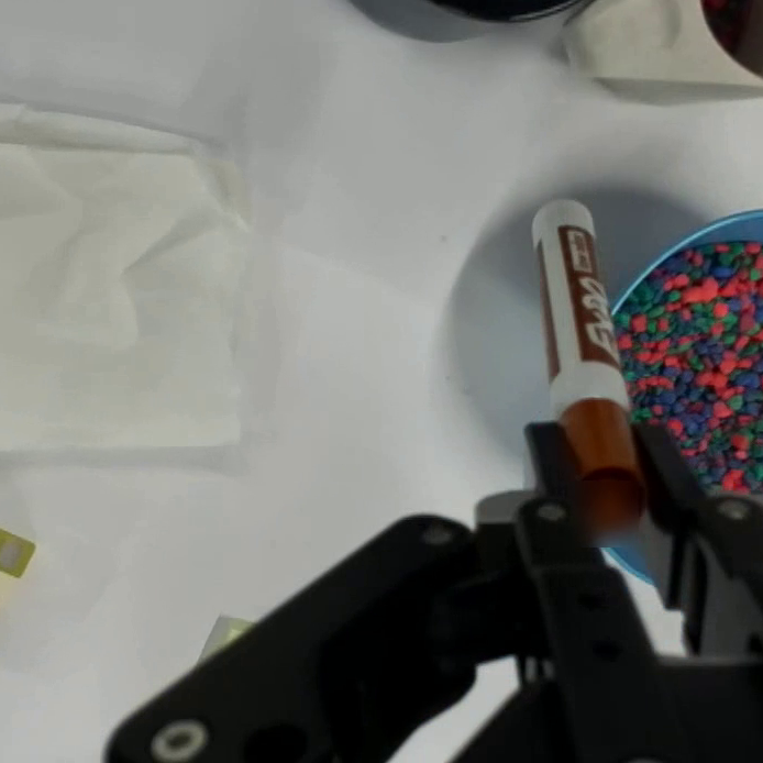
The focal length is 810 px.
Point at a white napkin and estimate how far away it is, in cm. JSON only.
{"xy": [68, 217], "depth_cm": 30.9}
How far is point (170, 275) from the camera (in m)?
0.326
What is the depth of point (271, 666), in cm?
9.3
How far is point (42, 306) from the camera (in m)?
0.317
